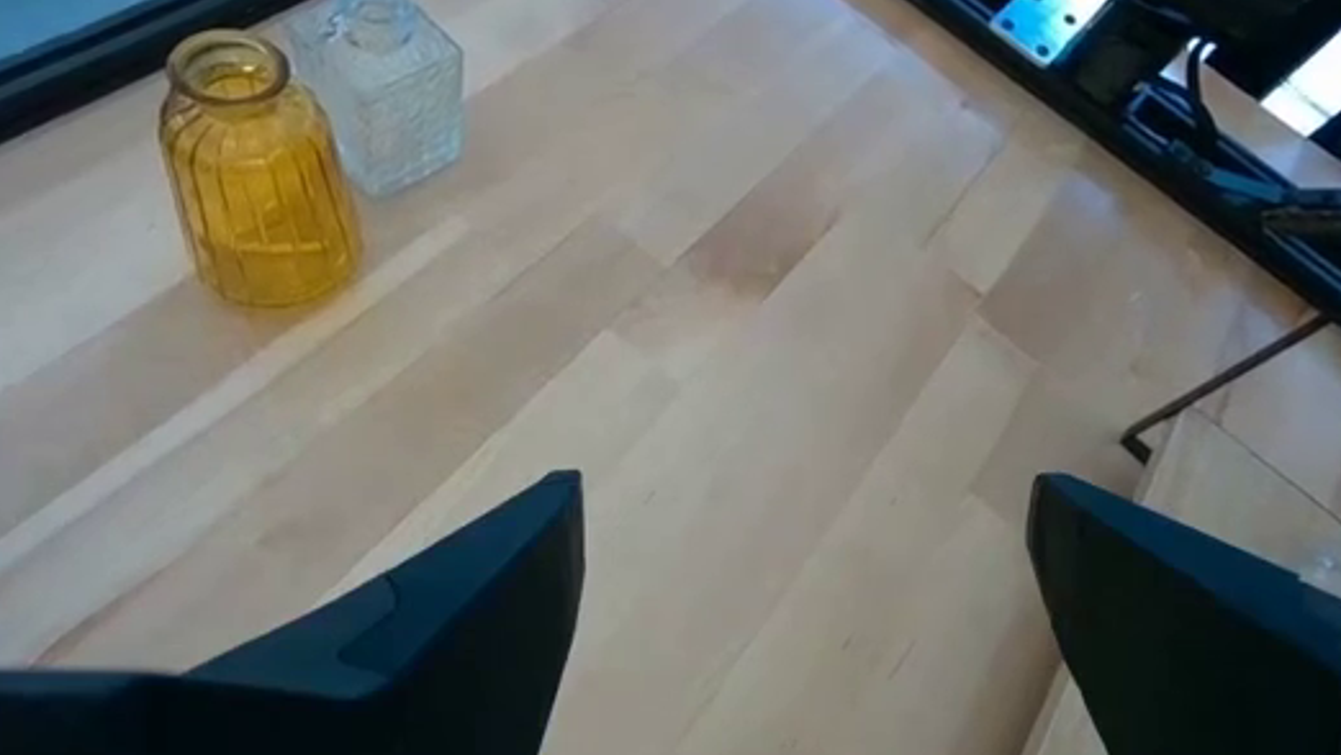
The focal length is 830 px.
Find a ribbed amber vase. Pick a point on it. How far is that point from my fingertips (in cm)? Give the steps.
Where the fingertips would meet: pixel (806, 505), depth ~ 11.0 cm
Ribbed amber vase: pixel (268, 214), depth ~ 31.1 cm
Forward = object depth - fingertip depth = 31.1 - 11.0 = 20.1 cm
Right of the fingertips ~ -18.4 cm
Down from the fingertips ~ -7.4 cm
Straight-line distance = sqrt(forward**2 + right**2 + down**2) = sqrt(20.1**2 + (-18.4)**2 + (-7.4)**2) = 28.2 cm
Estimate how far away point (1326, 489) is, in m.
0.49
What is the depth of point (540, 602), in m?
0.09
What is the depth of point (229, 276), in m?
0.34
